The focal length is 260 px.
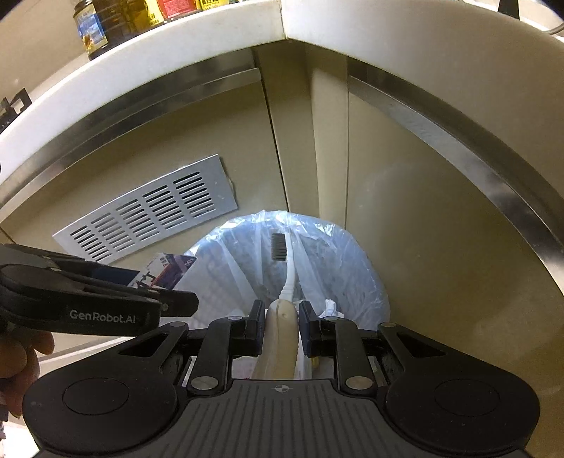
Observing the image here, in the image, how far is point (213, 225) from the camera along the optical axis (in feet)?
1.04

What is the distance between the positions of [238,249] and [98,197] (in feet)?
0.60

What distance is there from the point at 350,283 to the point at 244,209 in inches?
5.97

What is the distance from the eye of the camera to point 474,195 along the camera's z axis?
9.5cm

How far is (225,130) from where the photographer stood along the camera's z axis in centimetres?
23.5

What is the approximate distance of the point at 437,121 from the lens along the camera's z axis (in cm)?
9.8

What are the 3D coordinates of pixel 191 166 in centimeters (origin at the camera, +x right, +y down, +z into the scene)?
(-8.9, -7.7, 24.9)

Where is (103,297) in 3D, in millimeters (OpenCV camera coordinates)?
(-77, 24, 94)

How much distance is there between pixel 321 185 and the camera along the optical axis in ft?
1.04

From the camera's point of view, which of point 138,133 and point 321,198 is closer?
point 138,133

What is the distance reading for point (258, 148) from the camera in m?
0.26

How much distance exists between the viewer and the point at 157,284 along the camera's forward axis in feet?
0.62

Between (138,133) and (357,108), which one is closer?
(357,108)

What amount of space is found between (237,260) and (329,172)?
0.16 metres

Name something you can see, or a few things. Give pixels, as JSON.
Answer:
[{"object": "white countertop", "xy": [405, 31]}, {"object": "toothbrush", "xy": [290, 279]}]

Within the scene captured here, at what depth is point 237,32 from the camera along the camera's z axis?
148 mm

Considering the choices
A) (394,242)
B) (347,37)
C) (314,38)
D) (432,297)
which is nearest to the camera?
(347,37)

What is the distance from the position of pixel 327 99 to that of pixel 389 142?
90 millimetres
